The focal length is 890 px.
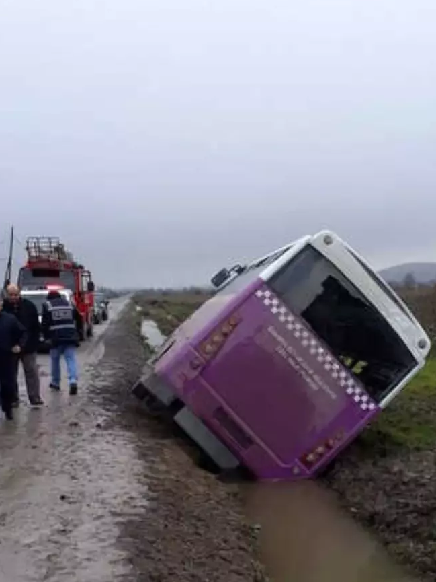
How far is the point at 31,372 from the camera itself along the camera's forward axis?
12.6 m

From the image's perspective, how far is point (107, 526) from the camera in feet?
23.0

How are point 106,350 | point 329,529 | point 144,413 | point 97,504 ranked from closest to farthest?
point 97,504, point 329,529, point 144,413, point 106,350

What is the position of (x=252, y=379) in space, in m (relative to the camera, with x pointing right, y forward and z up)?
(0.37, 9.66, -0.97)

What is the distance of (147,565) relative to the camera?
6090 millimetres

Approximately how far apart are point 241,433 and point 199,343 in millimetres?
1110

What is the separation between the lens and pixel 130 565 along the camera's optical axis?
604 centimetres

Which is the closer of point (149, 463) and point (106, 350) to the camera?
point (149, 463)

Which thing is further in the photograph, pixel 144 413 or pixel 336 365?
pixel 144 413

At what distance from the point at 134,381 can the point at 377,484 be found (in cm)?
676

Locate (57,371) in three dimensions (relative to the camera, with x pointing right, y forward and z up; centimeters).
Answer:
(-255, 1430, -129)

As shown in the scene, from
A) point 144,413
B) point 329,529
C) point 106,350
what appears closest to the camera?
point 329,529

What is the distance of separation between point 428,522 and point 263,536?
163cm

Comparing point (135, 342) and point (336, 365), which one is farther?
point (135, 342)

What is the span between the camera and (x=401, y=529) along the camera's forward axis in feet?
28.2

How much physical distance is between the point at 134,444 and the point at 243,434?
52.5 inches

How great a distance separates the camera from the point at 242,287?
1029 centimetres

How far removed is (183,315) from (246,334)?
43.3m

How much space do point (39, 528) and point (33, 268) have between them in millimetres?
23411

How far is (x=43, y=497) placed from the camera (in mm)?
7748

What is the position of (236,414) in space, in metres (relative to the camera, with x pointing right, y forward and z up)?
(0.21, 9.80, -1.37)

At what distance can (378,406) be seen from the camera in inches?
385

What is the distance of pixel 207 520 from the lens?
313 inches
